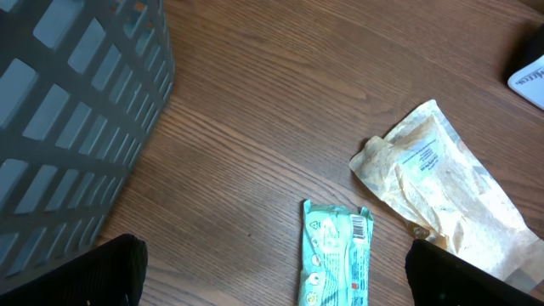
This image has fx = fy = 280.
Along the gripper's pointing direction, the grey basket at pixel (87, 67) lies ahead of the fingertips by 8cm.
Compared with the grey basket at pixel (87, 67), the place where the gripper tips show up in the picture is lower.
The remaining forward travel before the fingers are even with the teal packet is 16cm.
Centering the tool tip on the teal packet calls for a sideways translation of 7cm to the right.
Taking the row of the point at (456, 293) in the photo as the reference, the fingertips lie above it.
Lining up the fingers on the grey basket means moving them 9cm to the left and 5cm up.
